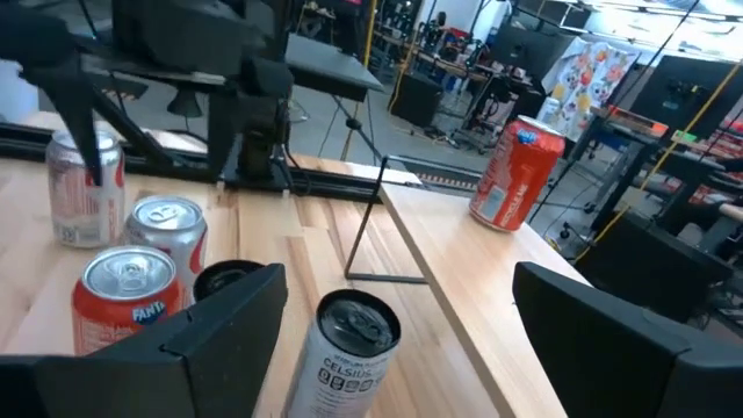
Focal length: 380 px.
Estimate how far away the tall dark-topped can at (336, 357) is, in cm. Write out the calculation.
True size: about 5.1 cm
Edge pixels: (303, 347), (385, 373)
Size in pixels = sqrt((385 - 303)^2 + (373 - 347)^2) = 86 px
Depth = focal length * true size / size in pixels = 380 * 5.1 / 86 = 22.5 cm
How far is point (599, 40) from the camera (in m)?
4.61
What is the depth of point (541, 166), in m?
0.40
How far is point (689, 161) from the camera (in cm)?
235.4
